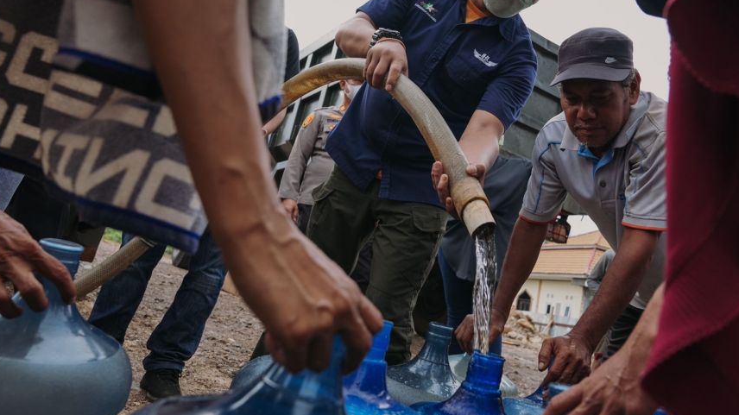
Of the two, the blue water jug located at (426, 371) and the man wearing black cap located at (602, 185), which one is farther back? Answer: man wearing black cap
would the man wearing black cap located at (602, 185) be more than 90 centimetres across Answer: No
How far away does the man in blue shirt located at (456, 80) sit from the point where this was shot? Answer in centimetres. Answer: 274.7
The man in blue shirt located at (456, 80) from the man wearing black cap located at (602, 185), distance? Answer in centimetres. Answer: 51.9
